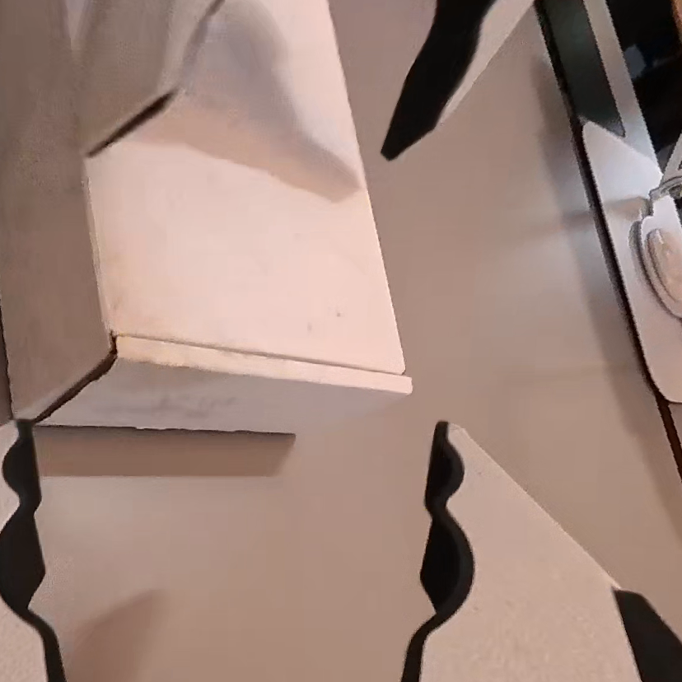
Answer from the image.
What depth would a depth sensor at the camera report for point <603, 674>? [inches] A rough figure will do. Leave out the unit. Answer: 3
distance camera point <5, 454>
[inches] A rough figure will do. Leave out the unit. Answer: 4
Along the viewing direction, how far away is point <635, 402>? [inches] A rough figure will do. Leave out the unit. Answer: 19
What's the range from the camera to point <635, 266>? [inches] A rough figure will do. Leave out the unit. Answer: 22
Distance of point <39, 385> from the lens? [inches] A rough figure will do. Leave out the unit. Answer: 6
